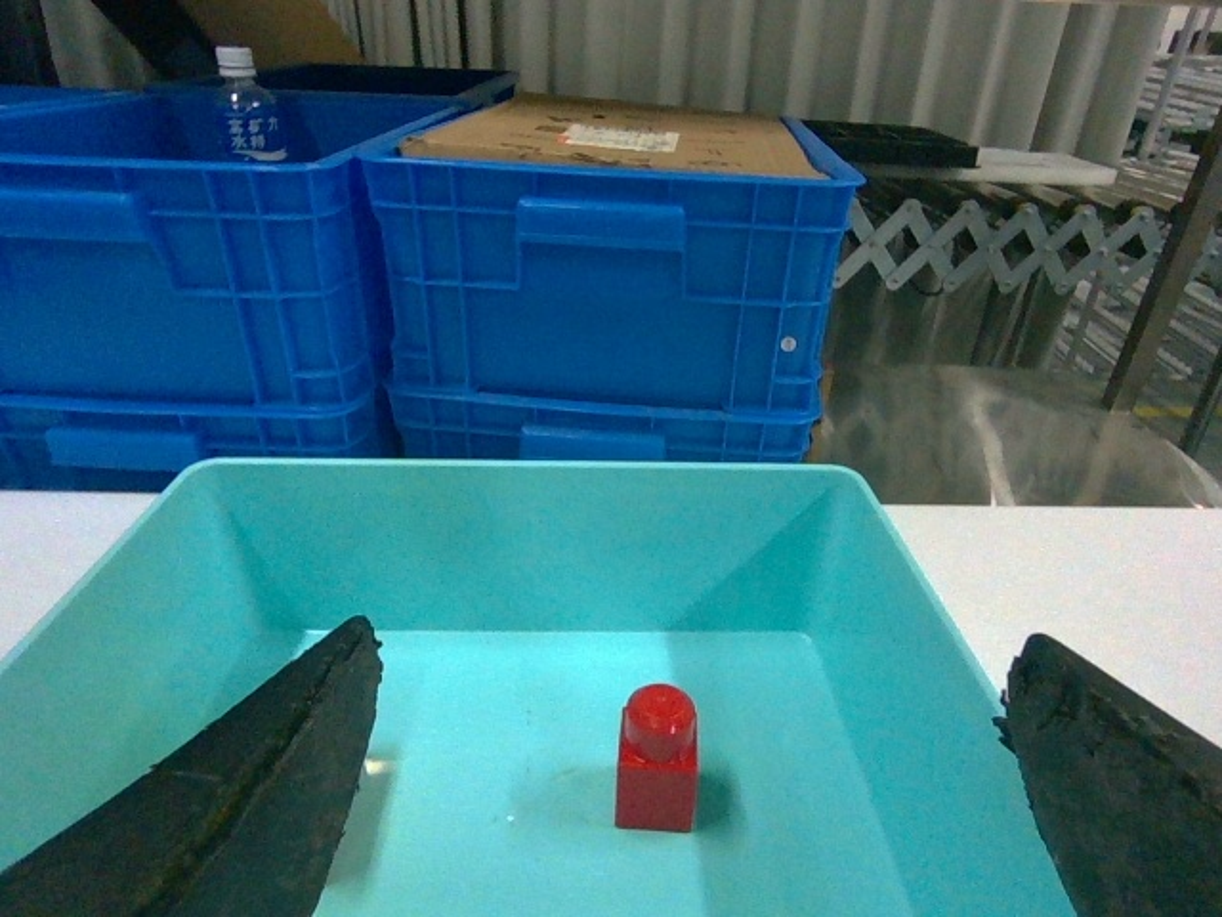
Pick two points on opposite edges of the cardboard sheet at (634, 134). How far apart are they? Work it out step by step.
Real size ≈ 29.4 cm
Edge pixels: (443, 124), (797, 143)
Size in pixels = √((797 - 443)² + (143 - 124)²) = 355 px
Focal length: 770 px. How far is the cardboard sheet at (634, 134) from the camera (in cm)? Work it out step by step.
Depth = focal length × real size / size in pixels = 770 × 29.4 / 355 = 63.8 cm
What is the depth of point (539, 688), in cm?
36.7
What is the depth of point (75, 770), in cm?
26.3
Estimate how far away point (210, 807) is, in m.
0.066
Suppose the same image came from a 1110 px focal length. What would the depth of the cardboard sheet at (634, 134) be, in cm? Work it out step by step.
Depth = focal length × real size / size in pixels = 1110 × 29.4 / 355 = 91.9 cm
